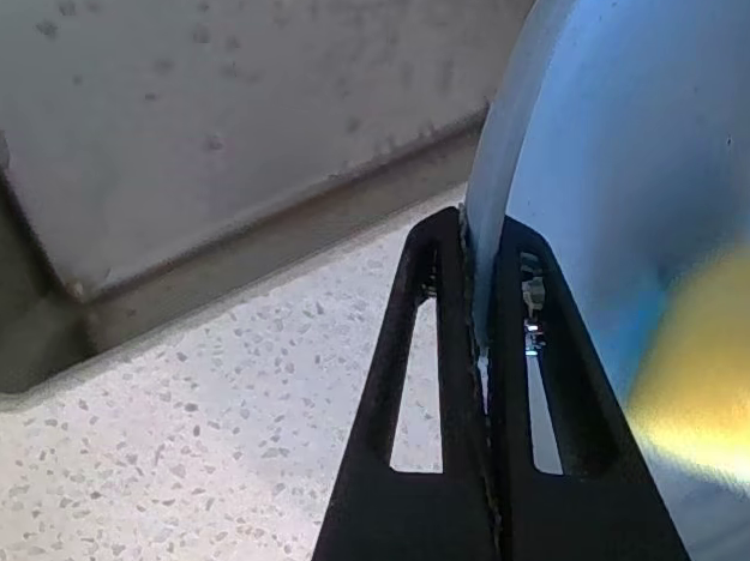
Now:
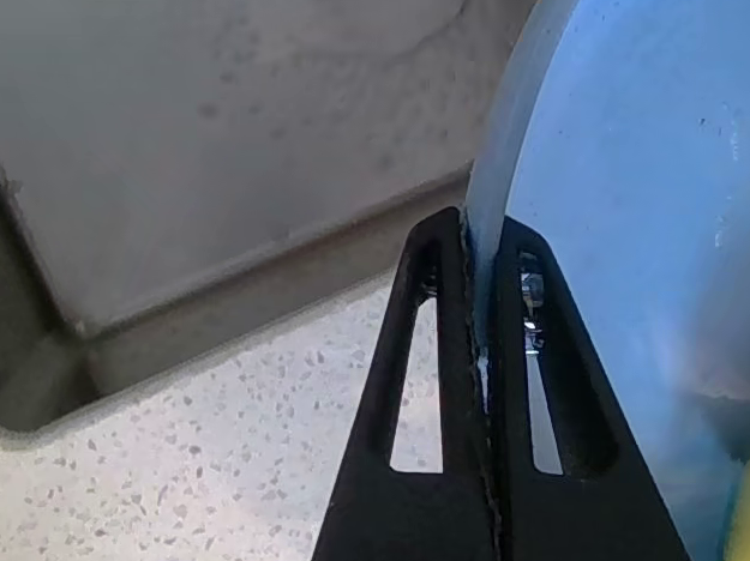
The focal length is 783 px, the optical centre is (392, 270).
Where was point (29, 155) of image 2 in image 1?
[16, 113]
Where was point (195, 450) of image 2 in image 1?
[191, 407]
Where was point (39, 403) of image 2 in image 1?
[30, 364]
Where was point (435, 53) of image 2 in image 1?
out of view
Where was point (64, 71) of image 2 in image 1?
[49, 25]
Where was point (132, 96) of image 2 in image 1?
[121, 49]
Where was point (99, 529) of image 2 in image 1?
[94, 491]
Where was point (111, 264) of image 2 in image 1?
[105, 224]
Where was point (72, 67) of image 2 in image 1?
[57, 21]
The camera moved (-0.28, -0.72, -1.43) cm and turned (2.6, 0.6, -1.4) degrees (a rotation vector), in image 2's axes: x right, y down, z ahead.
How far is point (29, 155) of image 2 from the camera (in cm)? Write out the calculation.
Same point in image 1: (16, 113)
Lens distortion: small
Corrected for the turn = (16, 113) rotated by (-2.6, -0.6, 1.4) degrees = (13, 140)
Disparity in x = 13 - 29 = -16 px
Pixels from centre = 13 - 392 = -379 px
Depth = (focal length × move right - pixels from centre × move ahead) / disparity = (783 × (-0.28) - (-379) × (-1.43)) / (-16) = (-219.24 - 541.97) / (-16) = -761.21 / (-16) = 47.6 cm
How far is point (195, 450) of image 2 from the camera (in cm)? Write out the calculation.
Same point in image 1: (191, 407)
Lens distortion: small
Corrected for the turn = (191, 407) rotated by (-2.6, -0.6, 1.4) degrees = (177, 439)
Disparity in x = 177 - 195 = -18 px
Pixels from centre = 177 - 392 = -215 px
Depth = (focal length × move right - pixels from centre × move ahead) / disparity = (783 × (-0.28) - (-215) × (-1.43)) / (-18) = (-219.24 - 307.45) / (-18) = -526.69 / (-18) = 29.3 cm
